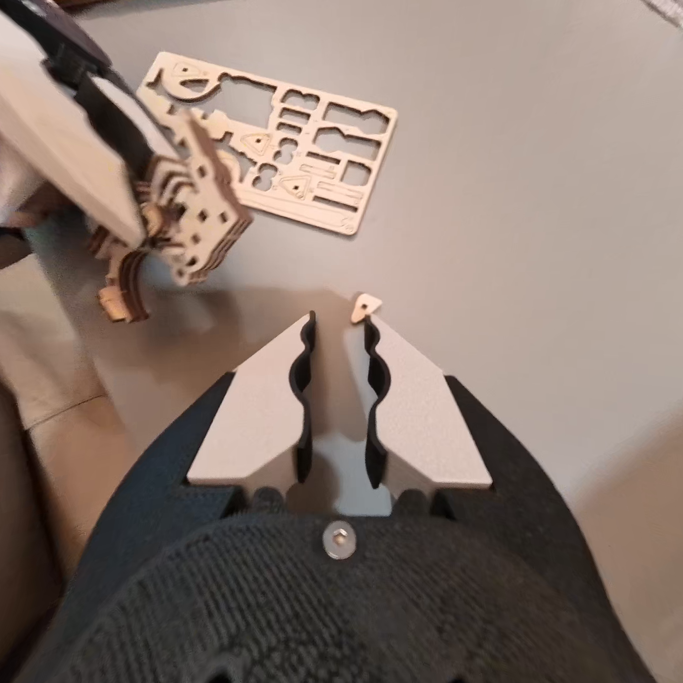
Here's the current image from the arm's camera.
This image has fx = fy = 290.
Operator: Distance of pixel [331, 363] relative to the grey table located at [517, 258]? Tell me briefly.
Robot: The grey table located at [517, 258] and pixel [331, 363] are 4.7 inches apart.
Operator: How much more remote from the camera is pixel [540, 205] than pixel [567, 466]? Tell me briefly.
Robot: Behind pixel [567, 466], at a greater camera distance, sits pixel [540, 205], by 1.1 inches.
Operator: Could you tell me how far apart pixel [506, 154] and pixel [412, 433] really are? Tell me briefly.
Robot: A string stretched from pixel [506, 154] to pixel [412, 433] would measure 7.5 inches.
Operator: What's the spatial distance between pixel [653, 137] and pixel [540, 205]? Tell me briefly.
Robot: A straight line from pixel [653, 137] to pixel [540, 205] would be 3.4 inches long.
